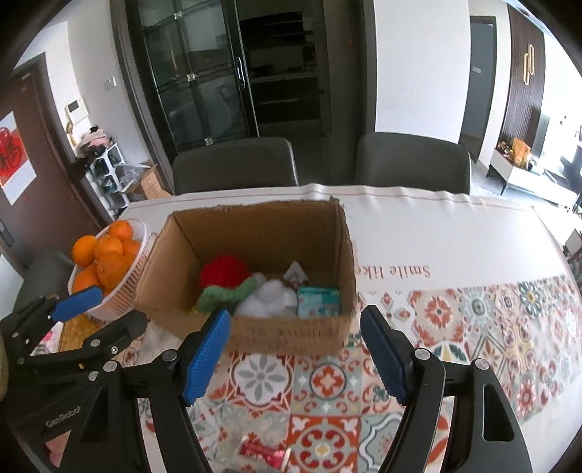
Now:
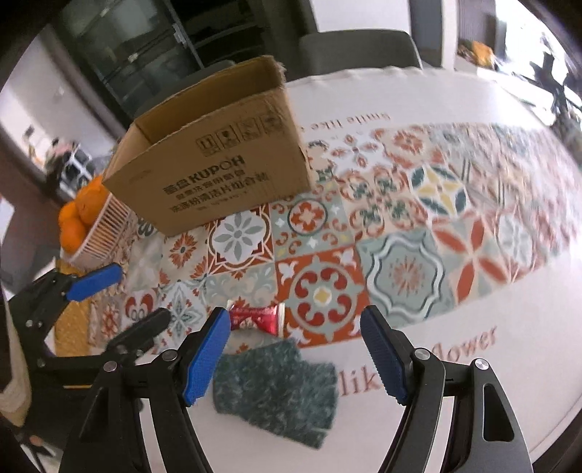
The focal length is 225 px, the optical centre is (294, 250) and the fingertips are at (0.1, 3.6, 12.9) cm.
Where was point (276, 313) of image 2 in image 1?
[283, 456]
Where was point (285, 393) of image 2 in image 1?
out of view
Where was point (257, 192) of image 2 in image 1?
[287, 340]
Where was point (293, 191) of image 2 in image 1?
[320, 351]
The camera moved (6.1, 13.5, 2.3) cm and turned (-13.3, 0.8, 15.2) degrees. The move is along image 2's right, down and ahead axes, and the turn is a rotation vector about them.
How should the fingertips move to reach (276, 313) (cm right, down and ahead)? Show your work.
Match in image 1: (283, 456)
Lens distortion: too large to triangulate
Depth by eye ≈ 22.0 cm
Right of the camera ≈ -1.8 cm
Down from the camera ≈ 6.4 cm
From the fingertips = (right, down, depth) - fingertips = (-1.8, 6.4, 22.0) - (0.1, 3.6, 12.9) = (-1.9, 2.8, 9.1) cm
Is that point where the fingertips would close? no
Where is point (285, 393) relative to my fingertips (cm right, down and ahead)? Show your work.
Match in image 1: out of view, so can't triangulate
Depth by eye ≈ 16.8 cm
Right of the camera ≈ -0.8 cm
Down from the camera ≈ 12.5 cm
From the fingertips = (right, down, depth) - fingertips = (-0.8, 12.5, 16.8) - (0.1, 3.6, 12.9) = (-0.9, 8.9, 3.9) cm
Is that point where the fingertips would close? no
